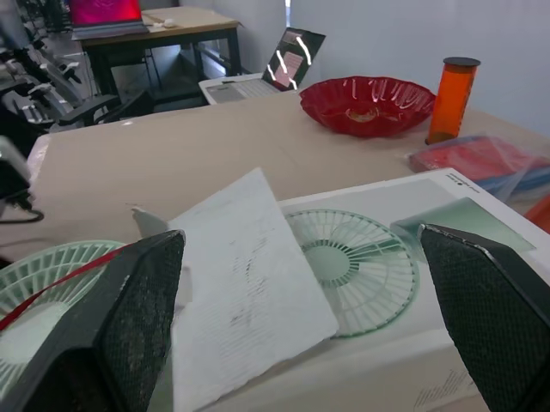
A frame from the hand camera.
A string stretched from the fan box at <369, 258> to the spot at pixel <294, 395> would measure 86 millimeters.
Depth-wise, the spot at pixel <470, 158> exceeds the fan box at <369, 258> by 257 millimeters.
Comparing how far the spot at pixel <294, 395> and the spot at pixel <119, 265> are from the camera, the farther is the spot at pixel <294, 395>.
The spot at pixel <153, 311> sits 75 millimeters from the camera.
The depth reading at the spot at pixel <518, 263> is 68 millimeters.
